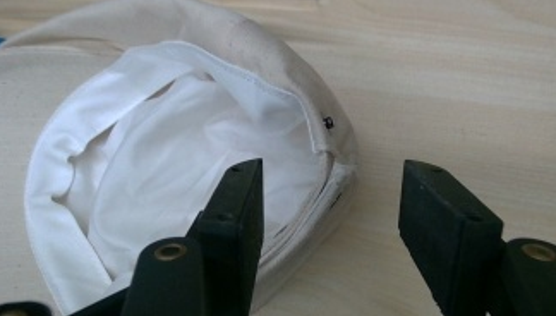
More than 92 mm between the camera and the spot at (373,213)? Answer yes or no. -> yes
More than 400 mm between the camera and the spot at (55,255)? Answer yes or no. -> no
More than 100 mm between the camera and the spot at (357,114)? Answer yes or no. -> yes
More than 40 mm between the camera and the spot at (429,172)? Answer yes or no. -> yes
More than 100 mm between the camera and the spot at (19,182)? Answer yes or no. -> yes
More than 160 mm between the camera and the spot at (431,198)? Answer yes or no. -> no
